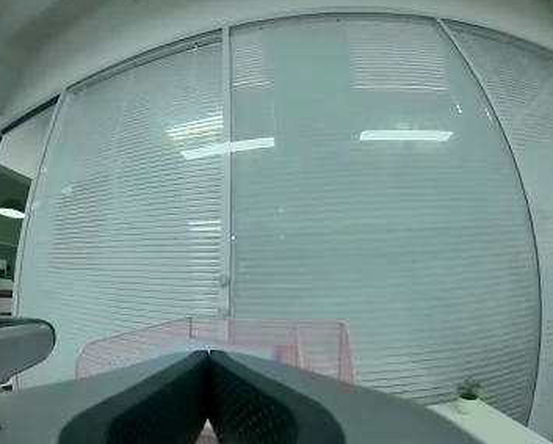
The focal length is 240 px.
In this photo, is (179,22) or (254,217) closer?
(254,217)

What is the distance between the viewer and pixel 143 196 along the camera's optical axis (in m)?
0.794

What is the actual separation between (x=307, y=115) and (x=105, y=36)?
5.189 feet

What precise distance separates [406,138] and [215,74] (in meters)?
0.805

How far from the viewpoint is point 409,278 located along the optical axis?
664 mm

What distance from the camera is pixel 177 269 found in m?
0.708

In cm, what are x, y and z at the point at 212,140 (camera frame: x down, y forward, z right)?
(-30.8, 83.7, -22.8)

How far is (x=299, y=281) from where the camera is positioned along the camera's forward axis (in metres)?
0.683

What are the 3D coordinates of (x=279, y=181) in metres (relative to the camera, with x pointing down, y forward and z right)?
(-0.131, 0.773, 0.012)

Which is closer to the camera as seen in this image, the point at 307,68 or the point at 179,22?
the point at 307,68

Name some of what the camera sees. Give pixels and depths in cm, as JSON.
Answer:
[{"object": "organizer", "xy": [253, 336], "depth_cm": 44.8}]

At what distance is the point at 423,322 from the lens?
0.624 metres

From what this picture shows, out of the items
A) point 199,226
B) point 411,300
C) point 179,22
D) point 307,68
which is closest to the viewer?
point 411,300

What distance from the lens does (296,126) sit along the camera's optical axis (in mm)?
825

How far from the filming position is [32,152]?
1.279m

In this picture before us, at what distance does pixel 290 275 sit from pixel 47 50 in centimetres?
273.0

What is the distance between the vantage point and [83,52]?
111.8 centimetres

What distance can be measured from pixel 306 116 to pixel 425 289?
668 millimetres
